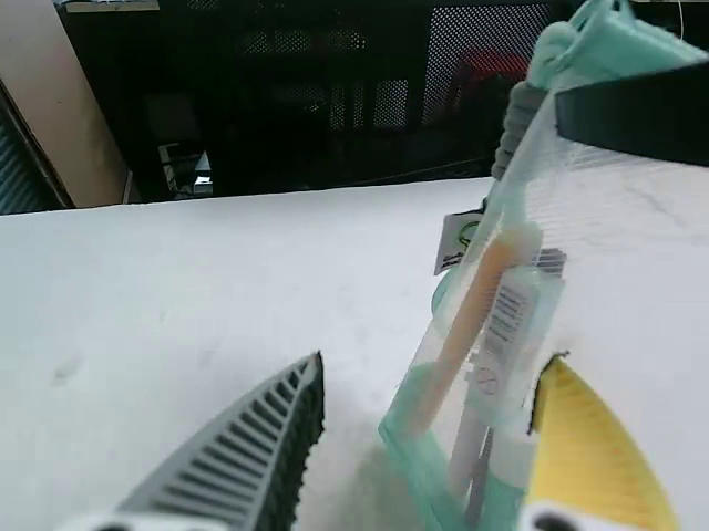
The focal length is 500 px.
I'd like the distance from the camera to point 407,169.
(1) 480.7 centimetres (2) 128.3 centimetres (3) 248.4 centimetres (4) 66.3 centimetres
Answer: 4
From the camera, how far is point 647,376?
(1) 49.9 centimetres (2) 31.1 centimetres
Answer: 2
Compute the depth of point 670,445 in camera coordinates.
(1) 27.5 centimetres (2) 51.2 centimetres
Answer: 1
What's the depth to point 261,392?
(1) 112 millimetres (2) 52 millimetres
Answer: 1
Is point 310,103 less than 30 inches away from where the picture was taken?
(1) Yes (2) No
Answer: 1
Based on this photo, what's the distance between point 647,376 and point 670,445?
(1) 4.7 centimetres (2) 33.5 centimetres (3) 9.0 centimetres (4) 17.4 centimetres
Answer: 1
